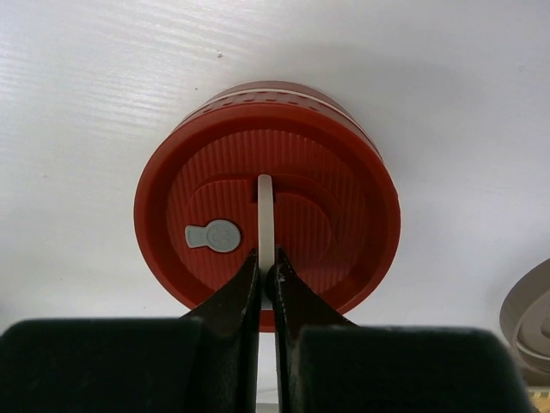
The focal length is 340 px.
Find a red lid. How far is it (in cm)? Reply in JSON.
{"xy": [279, 129], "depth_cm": 12.9}
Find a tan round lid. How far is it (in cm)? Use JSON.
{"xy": [526, 305], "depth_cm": 22.6}
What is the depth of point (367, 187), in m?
0.14
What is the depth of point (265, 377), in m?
0.10
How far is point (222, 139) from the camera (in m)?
0.13
